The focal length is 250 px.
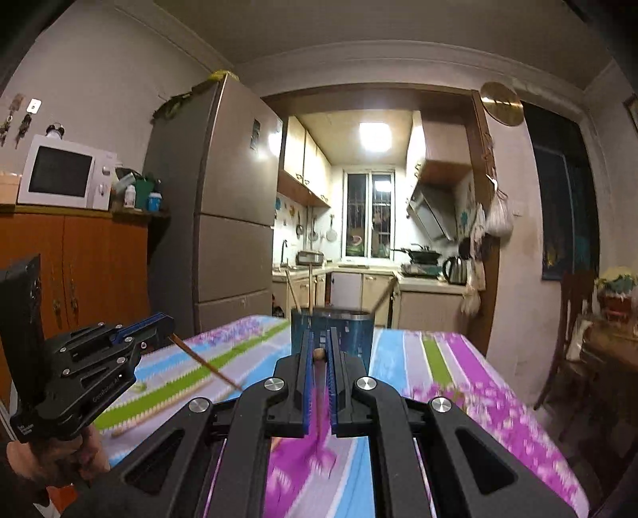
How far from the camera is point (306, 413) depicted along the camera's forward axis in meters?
0.070

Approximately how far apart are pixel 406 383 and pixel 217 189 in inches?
37.07

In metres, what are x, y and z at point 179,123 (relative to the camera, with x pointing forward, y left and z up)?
(0.926, 0.695, 0.743)

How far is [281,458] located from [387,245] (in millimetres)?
3532

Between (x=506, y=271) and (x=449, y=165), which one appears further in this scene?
(x=449, y=165)

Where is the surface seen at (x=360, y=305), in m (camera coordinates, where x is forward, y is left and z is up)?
(3.088, -0.546, -0.429)

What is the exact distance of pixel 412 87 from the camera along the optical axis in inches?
46.51

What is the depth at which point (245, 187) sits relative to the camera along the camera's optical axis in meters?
1.084

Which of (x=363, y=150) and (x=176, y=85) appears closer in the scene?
(x=176, y=85)

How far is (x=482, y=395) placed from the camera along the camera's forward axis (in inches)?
12.75

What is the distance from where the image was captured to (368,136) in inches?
97.94

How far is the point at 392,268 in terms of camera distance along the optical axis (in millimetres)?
3078

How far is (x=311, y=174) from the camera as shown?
2601 mm

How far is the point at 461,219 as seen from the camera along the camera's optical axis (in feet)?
5.928

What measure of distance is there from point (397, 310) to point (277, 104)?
1.767m

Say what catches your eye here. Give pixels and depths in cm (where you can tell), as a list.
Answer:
- tall fridge (227,222): 99.0 cm
- microwave (64,173)
- blue perforated utensil holder (351,334): 39.5 cm

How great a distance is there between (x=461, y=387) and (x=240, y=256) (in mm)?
1006
